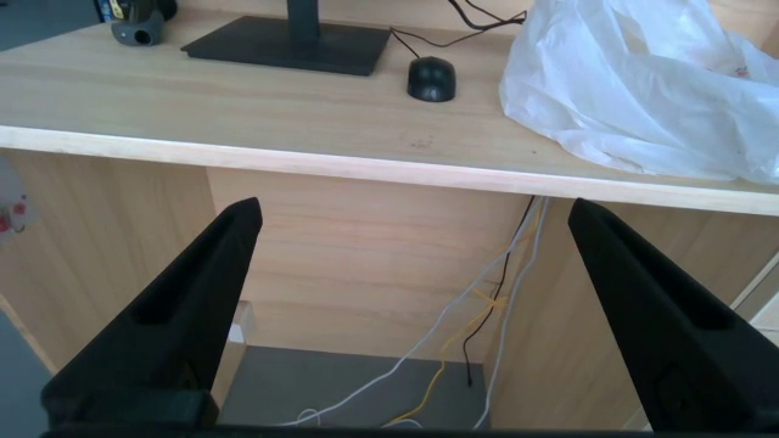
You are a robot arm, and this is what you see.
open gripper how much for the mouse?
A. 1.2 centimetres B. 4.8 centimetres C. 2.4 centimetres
B
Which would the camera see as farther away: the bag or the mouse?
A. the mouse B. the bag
A
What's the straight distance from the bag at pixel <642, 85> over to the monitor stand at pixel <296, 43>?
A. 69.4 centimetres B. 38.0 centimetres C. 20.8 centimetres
B
